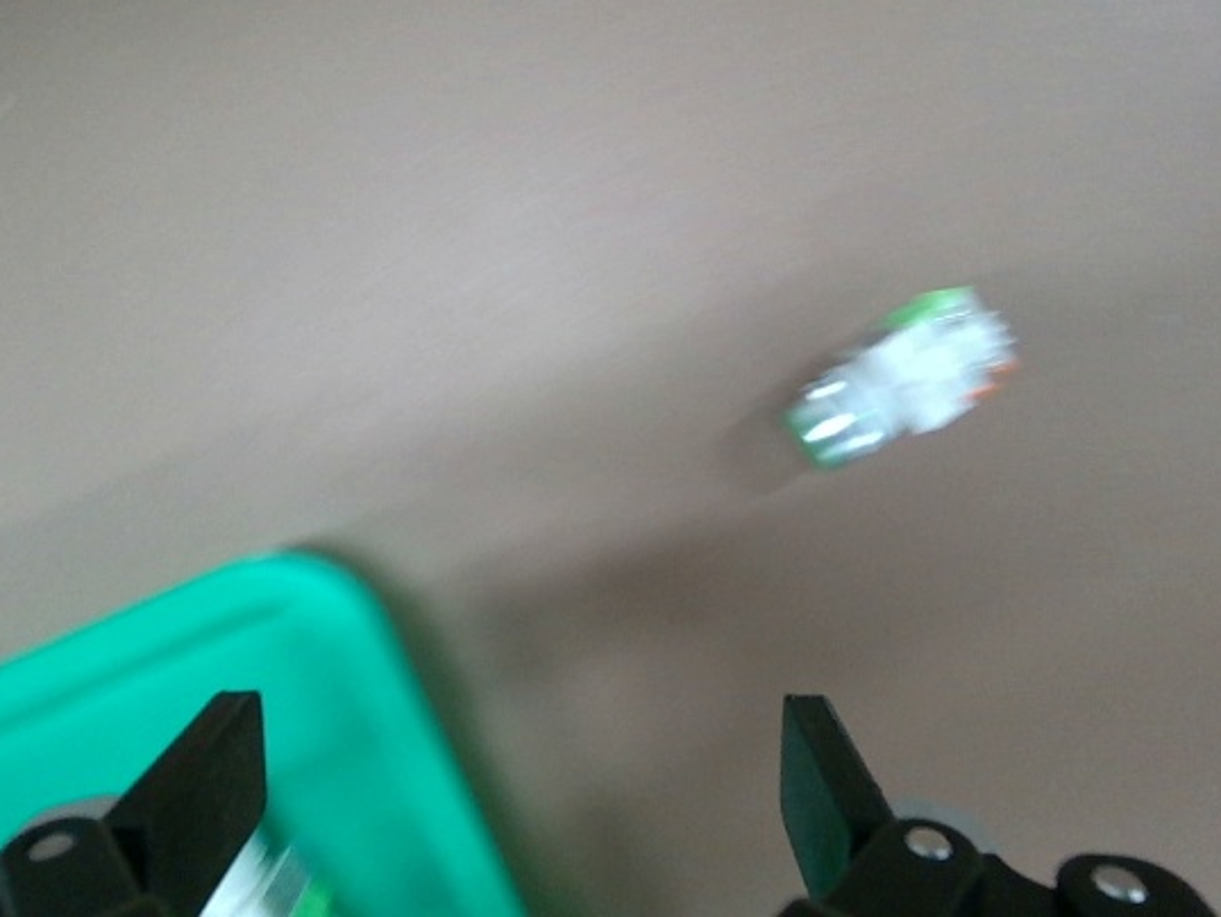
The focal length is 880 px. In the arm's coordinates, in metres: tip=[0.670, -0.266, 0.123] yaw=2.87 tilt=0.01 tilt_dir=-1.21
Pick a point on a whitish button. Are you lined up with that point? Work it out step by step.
Whitish button: pixel (255, 877)
Spot straight below the gripper: (553, 541)
Error right in the image ~ -0.100 m
Error up in the image ~ -0.108 m
Image right, in the arm's axes = (cos(yaw), sin(yaw)) = (cos(2.87), sin(2.87)) = (-0.963, 0.268)
Image up, in the arm's axes = (-sin(yaw), cos(yaw)) = (-0.268, -0.963)
Move = error right * image right + error up * image up = -0.100 * (-0.963, 0.268) + (-0.108) * (-0.268, -0.963) = (0.125, 0.077) m
New position = tip + move = (0.670, -0.266) + (0.125, 0.077) = (0.795, -0.189) m
Distance to move = sqrt(0.125**2 + 0.077**2) = 0.147 m
Lined up (within 0.02 m)? 0.147 >= 0.02, so no
